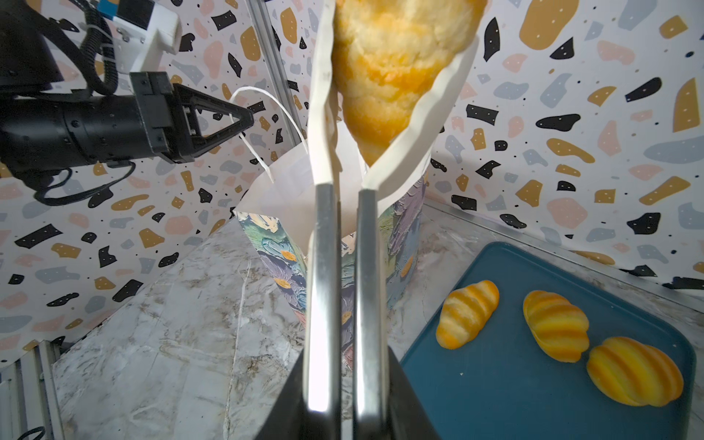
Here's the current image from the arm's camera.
In real life, the ridged golden roll at (x=470, y=304) is about thirteen centimetres long.
Measured from the camera, the ridged golden roll at (x=470, y=304) is thirty-eight centimetres away.
From the viewpoint of this photo, the blue tray is thirty-three centimetres away.
Given the striped golden toy croissant at (x=558, y=323) and the pale flaky pastry, the farther one from the lens is the striped golden toy croissant.
Straight-line distance, the ridged golden roll at (x=470, y=304) to the pale flaky pastry at (x=399, y=40): thirty-eight centimetres.
